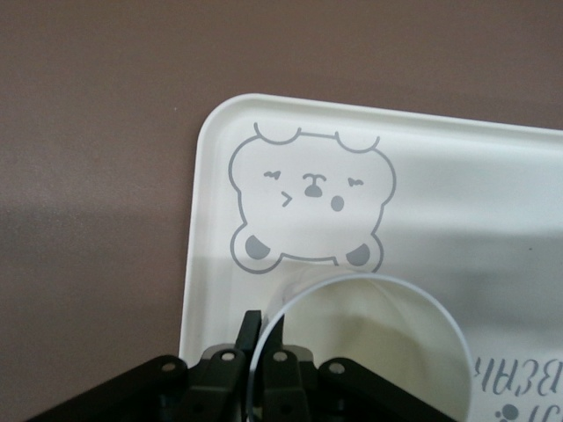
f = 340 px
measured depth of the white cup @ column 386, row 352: 184 millimeters
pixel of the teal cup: not in this picture
